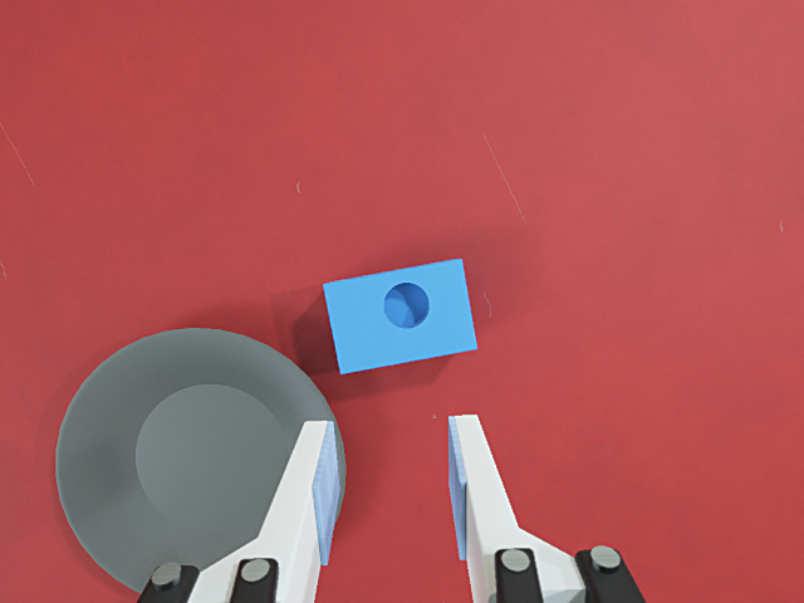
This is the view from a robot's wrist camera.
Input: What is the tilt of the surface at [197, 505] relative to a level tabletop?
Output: 0 deg.
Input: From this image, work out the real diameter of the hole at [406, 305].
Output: 2.3 cm.
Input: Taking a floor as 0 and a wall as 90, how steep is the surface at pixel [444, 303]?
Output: 0 deg.
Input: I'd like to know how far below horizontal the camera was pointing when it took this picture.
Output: 85 deg.
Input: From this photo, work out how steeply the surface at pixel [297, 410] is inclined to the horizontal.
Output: 28 deg.
